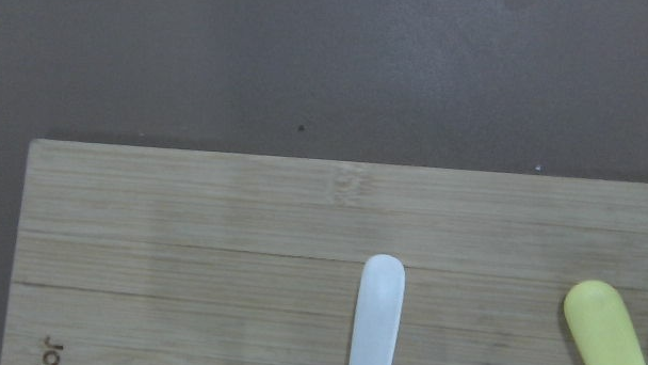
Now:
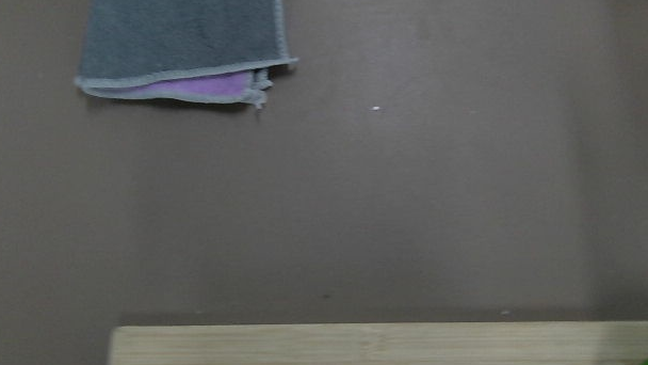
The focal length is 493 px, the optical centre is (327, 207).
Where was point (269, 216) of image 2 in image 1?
[239, 20]
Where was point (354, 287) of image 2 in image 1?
[341, 119]
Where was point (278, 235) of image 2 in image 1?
[249, 45]
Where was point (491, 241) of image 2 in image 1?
[535, 73]
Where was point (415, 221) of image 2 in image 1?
[432, 39]
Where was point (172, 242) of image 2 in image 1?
[115, 46]
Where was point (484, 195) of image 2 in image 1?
[533, 10]
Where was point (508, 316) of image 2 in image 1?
[544, 173]
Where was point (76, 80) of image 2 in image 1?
out of view
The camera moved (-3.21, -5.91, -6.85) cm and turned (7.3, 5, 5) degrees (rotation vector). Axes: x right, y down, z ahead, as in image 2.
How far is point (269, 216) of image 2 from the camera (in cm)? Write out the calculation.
Same point in image 1: (239, 20)
Lens distortion: small
Corrected for the turn = (239, 20) rotated by (-7.3, -5, -5) degrees = (185, 96)
Disparity in y = 96 − 216 = -120 px
Pixels from centre = 96 − 207 = -111 px
Depth = (focal length × move down − pixels from centre × move ahead) ÷ disparity = (493 × (-5.91) − (-111) × (-6.85)) ÷ (-120) = (-2913.63 − 760.35) ÷ (-120) = -3673.98 ÷ (-120) = 30.6 cm
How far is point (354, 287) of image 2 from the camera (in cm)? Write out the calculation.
Same point in image 1: (341, 119)
Lens distortion: small
Corrected for the turn = (341, 119) rotated by (-7.3, -5, -5) degrees = (293, 184)
Disparity in y = 184 − 287 = -103 px
Pixels from centre = 184 − 207 = -23 px
Depth = (focal length × move down − pixels from centre × move ahead) ÷ disparity = (493 × (-5.91) − (-23) × (-6.85)) ÷ (-103) = (-2913.63 − 157.55) ÷ (-103) = -3071.18 ÷ (-103) = 29.8 cm
